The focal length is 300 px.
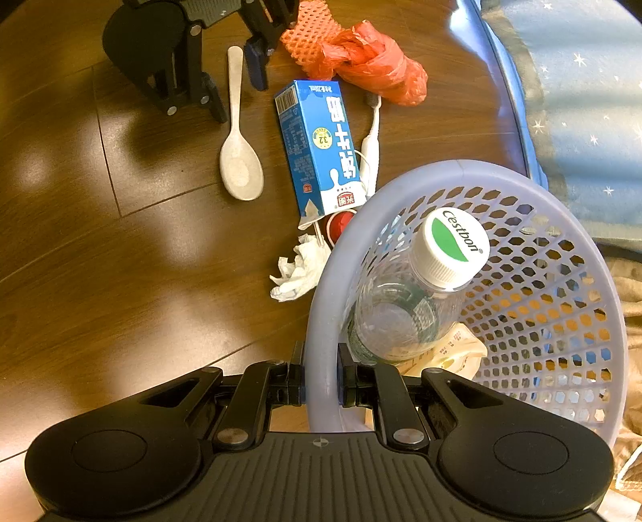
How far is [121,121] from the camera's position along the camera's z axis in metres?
0.18

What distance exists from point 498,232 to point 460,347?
90mm

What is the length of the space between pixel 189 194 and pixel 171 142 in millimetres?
47

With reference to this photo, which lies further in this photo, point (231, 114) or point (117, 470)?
point (231, 114)

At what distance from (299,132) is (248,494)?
245mm

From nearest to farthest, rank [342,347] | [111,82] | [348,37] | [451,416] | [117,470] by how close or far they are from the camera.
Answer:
1. [117,470]
2. [451,416]
3. [342,347]
4. [111,82]
5. [348,37]

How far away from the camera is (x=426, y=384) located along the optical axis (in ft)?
0.26

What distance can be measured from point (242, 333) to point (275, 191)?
0.13 metres

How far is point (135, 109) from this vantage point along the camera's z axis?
180 mm

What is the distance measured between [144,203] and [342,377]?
0.20m

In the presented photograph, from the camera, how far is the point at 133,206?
0.20m

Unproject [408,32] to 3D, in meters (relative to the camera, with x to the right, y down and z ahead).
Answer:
(0.138, -0.375, 0.325)

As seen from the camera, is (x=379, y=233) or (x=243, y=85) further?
(x=243, y=85)

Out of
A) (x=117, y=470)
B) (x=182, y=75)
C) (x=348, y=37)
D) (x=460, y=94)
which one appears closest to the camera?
(x=117, y=470)

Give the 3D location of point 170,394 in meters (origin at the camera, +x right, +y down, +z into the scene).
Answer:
(-0.039, 0.030, 0.070)

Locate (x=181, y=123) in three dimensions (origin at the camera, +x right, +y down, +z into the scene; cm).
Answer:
(-11.1, -12.8, 20.3)

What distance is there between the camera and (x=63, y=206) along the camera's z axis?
0.534 feet

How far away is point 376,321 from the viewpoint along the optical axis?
0.495ft

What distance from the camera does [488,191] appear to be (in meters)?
0.15

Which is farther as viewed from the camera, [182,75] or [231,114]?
[231,114]

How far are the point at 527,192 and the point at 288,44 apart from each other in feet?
0.79

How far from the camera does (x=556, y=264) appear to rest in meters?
0.17

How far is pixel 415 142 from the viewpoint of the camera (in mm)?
347
